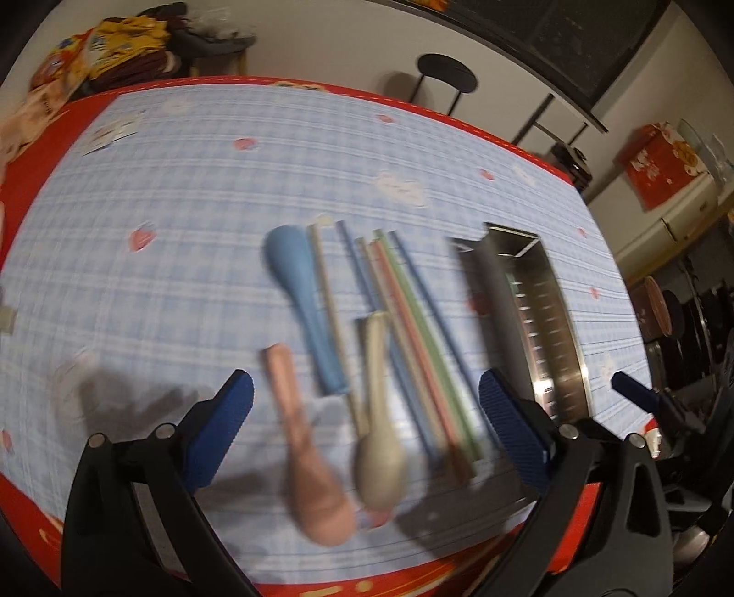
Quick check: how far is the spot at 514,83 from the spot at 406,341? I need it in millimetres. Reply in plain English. approx 1410 millimetres
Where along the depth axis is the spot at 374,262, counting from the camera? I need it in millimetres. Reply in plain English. 248 millimetres from the camera.
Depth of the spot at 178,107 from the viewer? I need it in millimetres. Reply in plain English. Around 276 millimetres.
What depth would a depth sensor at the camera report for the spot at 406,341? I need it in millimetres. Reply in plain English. 222 millimetres or so.
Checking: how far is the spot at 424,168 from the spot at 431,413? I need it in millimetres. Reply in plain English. Roughly 298 millimetres.
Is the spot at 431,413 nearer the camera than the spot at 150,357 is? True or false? False
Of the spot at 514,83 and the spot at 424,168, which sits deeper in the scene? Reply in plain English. Looks like the spot at 514,83.
